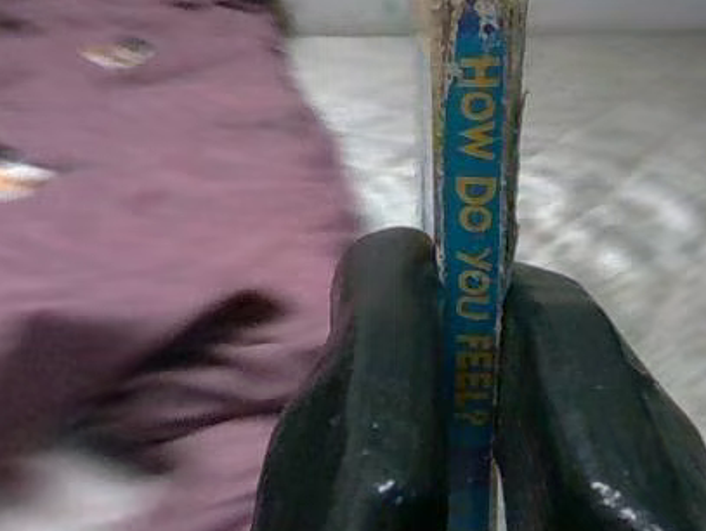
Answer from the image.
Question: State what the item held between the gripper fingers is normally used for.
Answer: Reading

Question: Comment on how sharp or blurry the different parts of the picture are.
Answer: The lettering in the middle is fairly legible, while the background and the fabric are blurry.

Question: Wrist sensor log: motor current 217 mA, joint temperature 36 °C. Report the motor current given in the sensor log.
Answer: The motor current is 217 mA.

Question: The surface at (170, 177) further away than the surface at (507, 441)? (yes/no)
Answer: Yes.

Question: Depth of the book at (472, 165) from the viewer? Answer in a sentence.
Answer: As far as I can tell, the book at (472, 165) is 7.6 centimetres from the camera.

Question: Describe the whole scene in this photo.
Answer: Two dark, shiny gripper fingers hold a thin, worn item upright, with its blue edge facing the camera and yellow lettering reading "HOW DO YOU FEEL?". On the left is a wrinkled mauve-pink fabric with a few small pale and orange patches. Behind and to the right is a pale grey-white surface.

